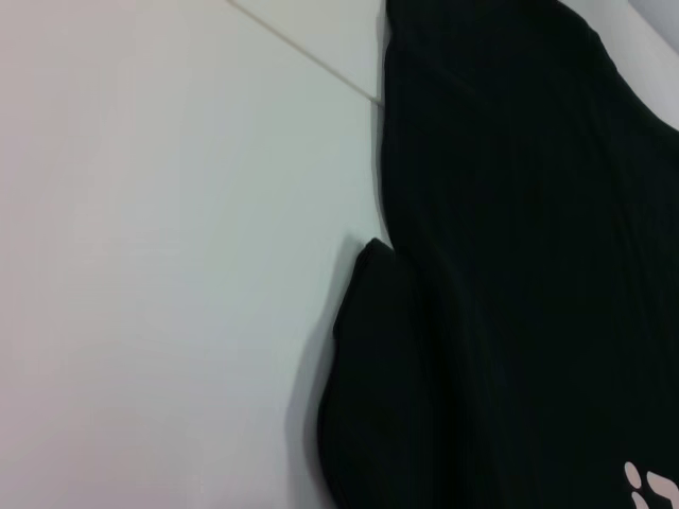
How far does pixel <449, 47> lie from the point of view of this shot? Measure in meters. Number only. 0.424
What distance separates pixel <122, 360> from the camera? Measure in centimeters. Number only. 18.3
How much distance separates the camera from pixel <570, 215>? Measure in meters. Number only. 0.428
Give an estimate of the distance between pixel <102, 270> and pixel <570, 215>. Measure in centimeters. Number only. 32.7
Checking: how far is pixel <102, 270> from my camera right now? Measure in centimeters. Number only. 19.2
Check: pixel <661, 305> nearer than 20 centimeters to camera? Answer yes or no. No
